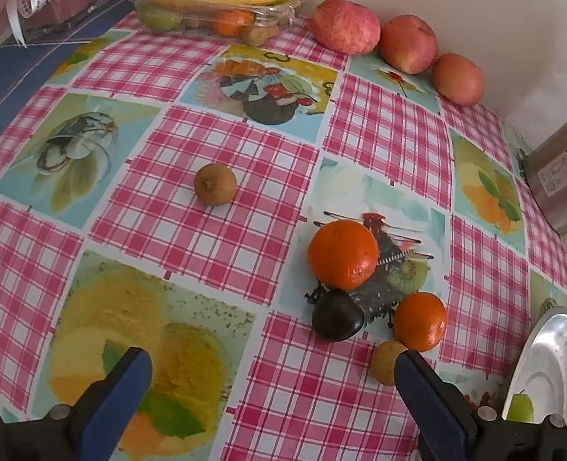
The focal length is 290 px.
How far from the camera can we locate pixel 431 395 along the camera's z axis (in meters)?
0.07

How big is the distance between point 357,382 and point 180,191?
0.16m

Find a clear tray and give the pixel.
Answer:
(213,17)

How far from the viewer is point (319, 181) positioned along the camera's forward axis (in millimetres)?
203

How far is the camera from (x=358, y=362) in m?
0.16

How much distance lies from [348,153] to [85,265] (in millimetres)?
200

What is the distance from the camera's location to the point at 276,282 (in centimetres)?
16.8

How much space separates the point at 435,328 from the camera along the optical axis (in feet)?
0.48

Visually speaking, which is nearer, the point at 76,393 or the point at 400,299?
the point at 76,393

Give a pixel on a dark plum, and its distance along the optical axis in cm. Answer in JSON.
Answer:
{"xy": [337, 315], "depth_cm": 14.7}

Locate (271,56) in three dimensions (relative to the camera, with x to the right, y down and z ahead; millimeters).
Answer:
(-10, -177, 259)

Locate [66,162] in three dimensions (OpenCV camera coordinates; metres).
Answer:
(-0.160, -0.056, 0.171)

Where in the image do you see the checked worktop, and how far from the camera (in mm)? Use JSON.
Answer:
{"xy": [217, 234], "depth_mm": 172}

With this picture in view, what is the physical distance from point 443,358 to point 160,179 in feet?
0.75

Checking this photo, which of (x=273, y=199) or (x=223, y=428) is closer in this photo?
(x=223, y=428)

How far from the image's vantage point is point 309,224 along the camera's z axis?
0.616 ft

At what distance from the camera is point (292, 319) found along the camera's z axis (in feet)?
0.53

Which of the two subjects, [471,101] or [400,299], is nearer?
[400,299]

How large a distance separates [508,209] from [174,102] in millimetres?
337

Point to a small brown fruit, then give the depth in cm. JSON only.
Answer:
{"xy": [214, 183], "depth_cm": 16.2}

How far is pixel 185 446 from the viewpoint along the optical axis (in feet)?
0.39
